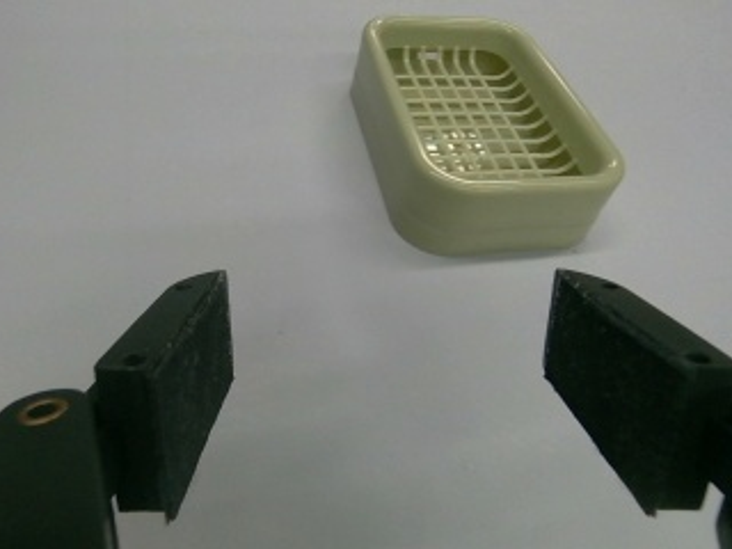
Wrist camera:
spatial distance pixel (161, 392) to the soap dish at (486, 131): 19.5 centimeters
